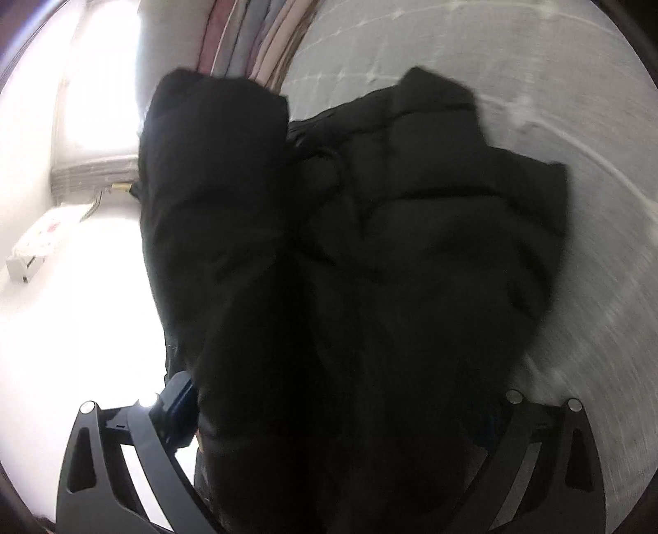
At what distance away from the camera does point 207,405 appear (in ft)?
0.266

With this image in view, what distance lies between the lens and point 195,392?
3.22 inches

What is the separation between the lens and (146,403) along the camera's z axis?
61mm

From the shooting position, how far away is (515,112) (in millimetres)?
71

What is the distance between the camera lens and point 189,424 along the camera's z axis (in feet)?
0.234

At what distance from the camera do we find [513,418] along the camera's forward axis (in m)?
0.057

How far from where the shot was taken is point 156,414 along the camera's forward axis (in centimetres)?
5.9

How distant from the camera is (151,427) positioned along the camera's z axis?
5.1cm

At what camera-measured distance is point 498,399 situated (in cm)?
6.8
